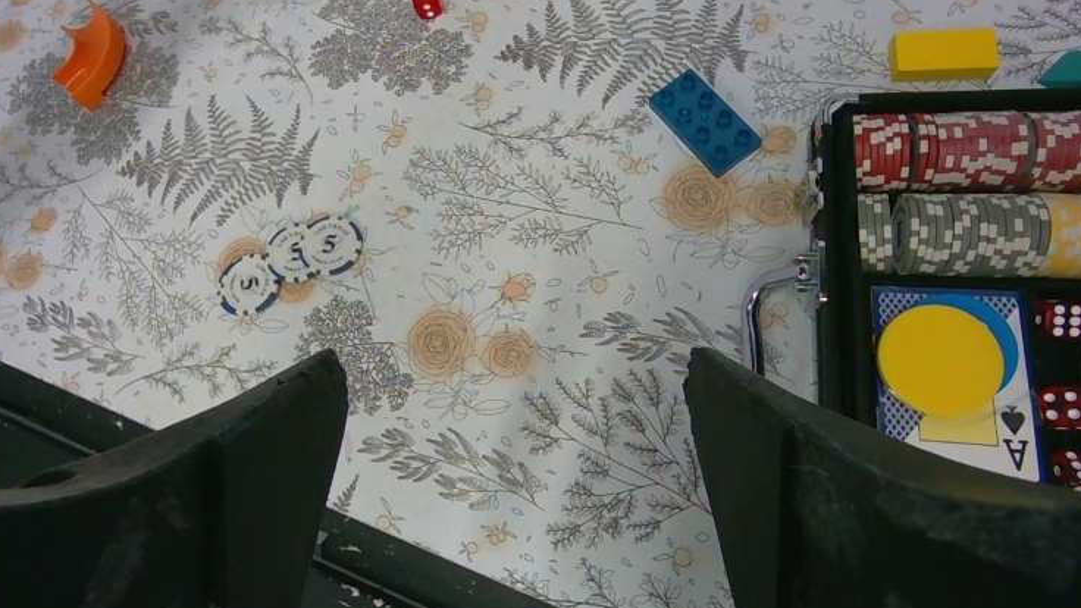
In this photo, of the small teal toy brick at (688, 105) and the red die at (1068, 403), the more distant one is the small teal toy brick.
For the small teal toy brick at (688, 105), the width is 3.4 cm.
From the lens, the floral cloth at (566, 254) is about 37.2 cm away.
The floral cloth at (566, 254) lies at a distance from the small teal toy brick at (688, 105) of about 11.4 cm.
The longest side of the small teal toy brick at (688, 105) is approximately 6.4 cm.
